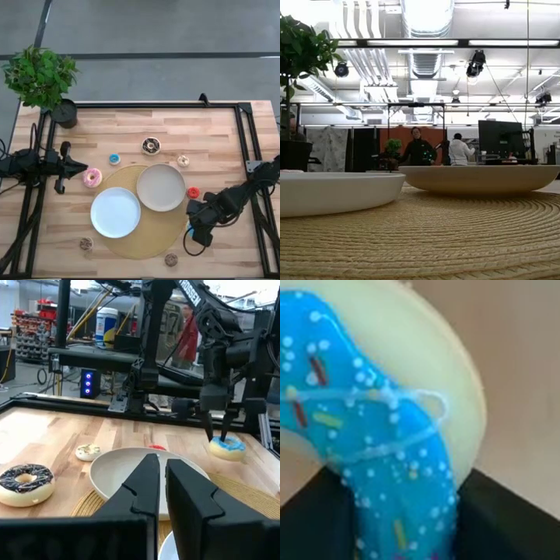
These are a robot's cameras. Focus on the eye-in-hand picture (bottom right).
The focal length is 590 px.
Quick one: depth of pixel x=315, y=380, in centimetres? 8.7 centimetres
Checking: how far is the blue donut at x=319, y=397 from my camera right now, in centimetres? 8.7 centimetres
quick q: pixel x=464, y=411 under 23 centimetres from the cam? Yep
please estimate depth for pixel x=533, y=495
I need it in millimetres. 150 millimetres
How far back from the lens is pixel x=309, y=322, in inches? 3.3 inches
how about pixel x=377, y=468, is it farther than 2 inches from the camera Yep
